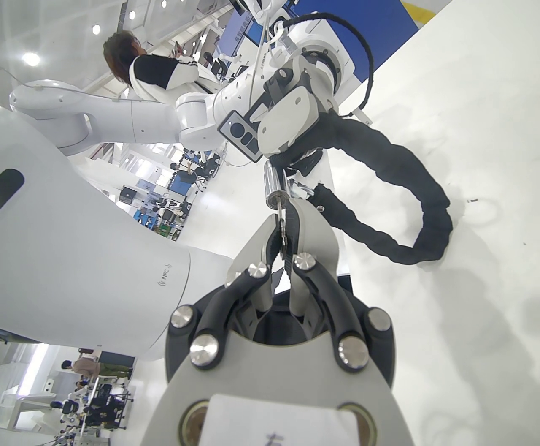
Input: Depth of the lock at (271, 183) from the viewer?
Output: 15.8 centimetres
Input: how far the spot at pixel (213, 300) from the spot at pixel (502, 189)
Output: 35.2 centimetres
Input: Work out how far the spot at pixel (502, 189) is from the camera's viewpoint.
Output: 24.0 centimetres
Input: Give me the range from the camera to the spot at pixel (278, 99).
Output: 18.1 centimetres
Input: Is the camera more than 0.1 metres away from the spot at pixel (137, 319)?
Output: yes
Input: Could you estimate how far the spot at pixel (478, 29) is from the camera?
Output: 34.2 centimetres
